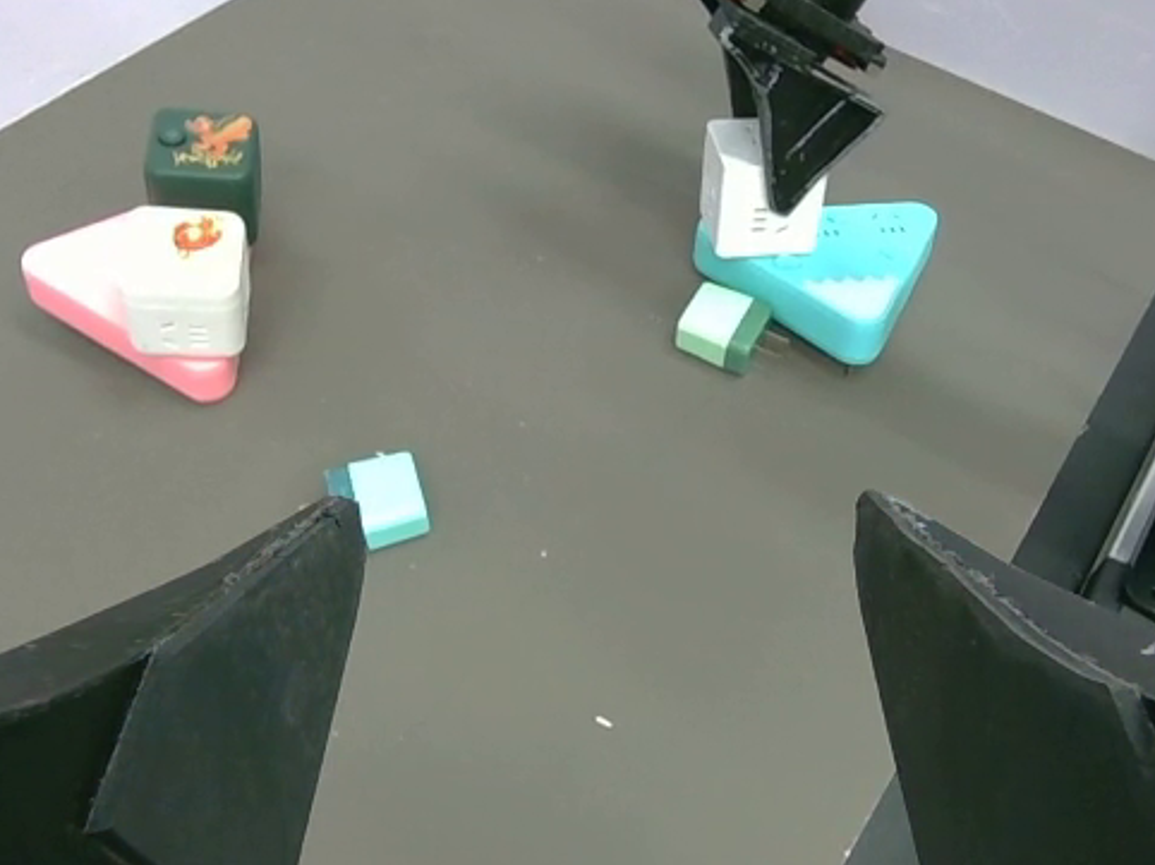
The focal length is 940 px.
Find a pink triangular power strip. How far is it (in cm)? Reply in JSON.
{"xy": [68, 269], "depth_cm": 51.1}
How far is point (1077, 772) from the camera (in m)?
0.075
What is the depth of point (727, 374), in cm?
54.8
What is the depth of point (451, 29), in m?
0.734
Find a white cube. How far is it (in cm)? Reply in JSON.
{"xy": [185, 264], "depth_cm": 46.6}
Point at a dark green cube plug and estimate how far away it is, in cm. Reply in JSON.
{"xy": [200, 154], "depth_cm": 51.3}
